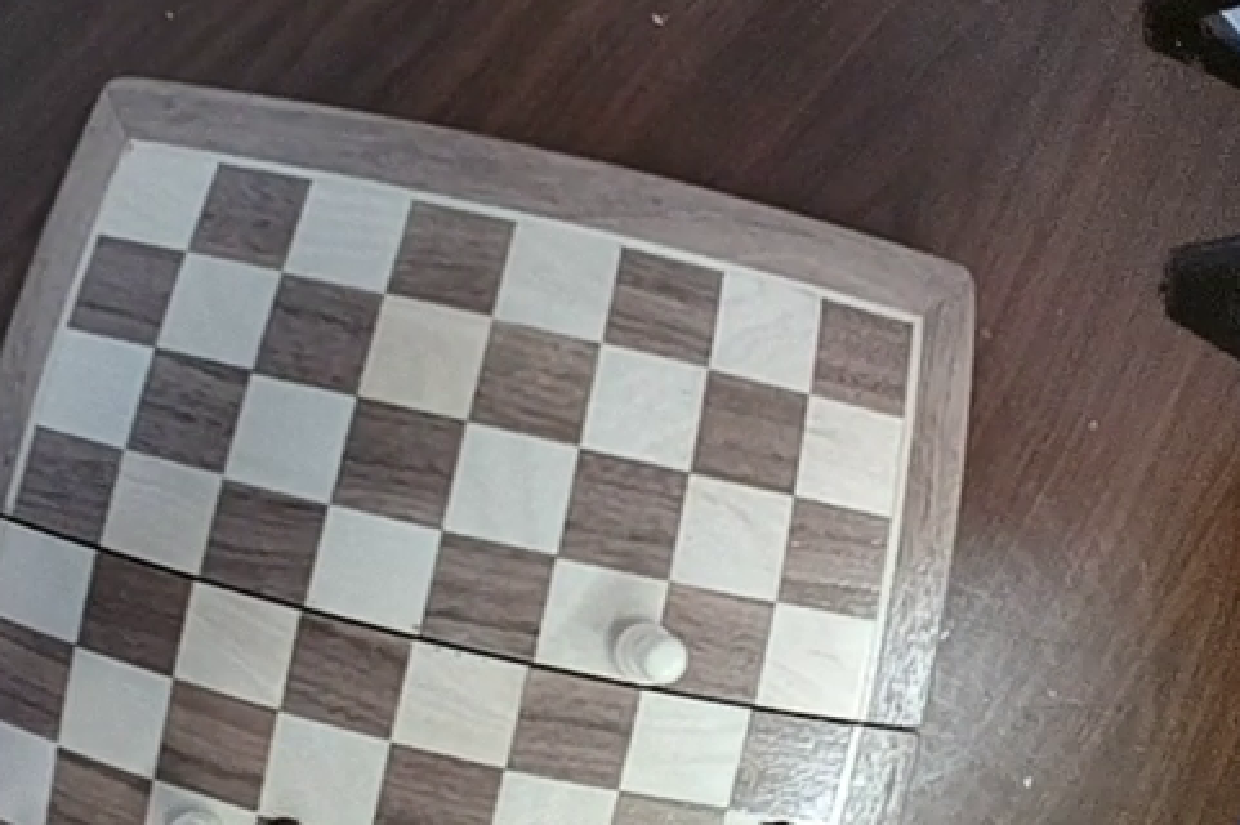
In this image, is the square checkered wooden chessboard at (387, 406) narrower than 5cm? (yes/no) no
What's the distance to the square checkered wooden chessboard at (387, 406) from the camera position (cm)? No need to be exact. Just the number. 23
